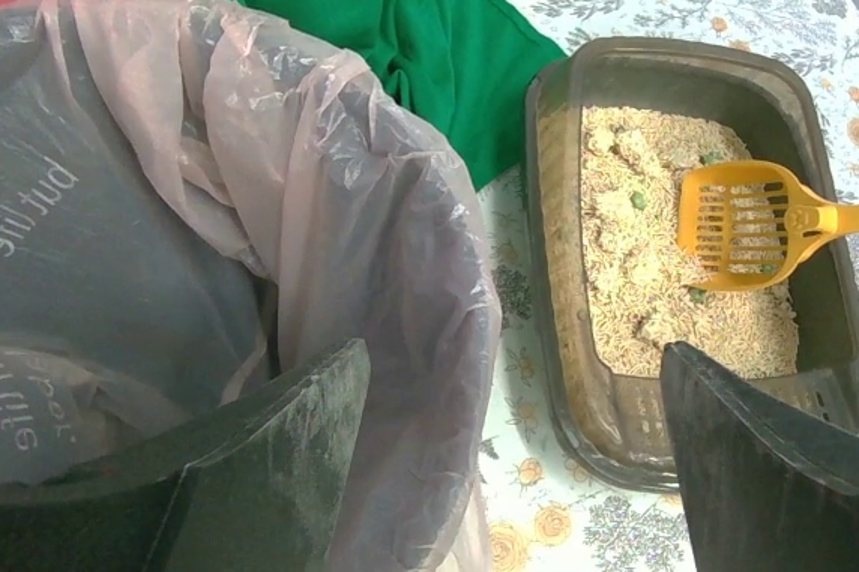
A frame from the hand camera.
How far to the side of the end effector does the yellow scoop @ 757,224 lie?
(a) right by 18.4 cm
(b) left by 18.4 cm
a
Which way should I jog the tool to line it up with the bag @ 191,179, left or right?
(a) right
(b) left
b
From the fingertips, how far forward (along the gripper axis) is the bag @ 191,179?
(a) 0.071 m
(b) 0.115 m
b
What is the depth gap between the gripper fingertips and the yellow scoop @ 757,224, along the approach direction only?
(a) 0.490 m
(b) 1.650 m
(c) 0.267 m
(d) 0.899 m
c
